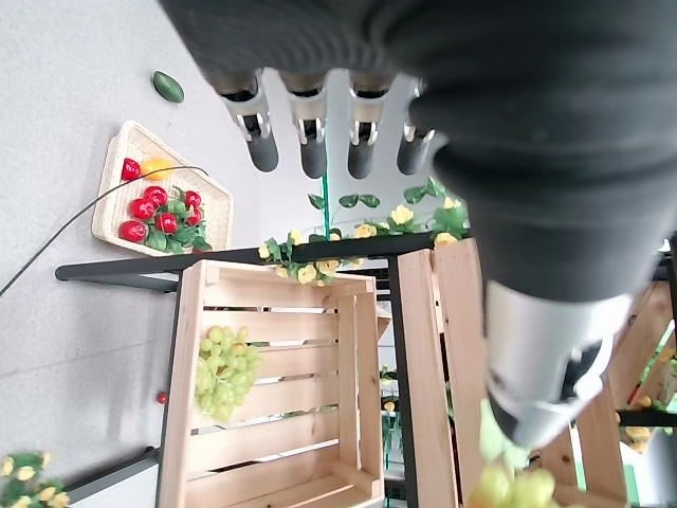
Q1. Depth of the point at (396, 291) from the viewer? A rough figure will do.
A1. Approx. 0.45 m.

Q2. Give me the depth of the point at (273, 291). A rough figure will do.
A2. Approx. 0.67 m.

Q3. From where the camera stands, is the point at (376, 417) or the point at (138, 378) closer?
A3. The point at (376, 417).

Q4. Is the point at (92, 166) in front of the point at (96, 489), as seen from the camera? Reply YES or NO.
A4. NO.

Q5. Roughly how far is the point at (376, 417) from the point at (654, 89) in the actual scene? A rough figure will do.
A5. Approx. 0.61 m.

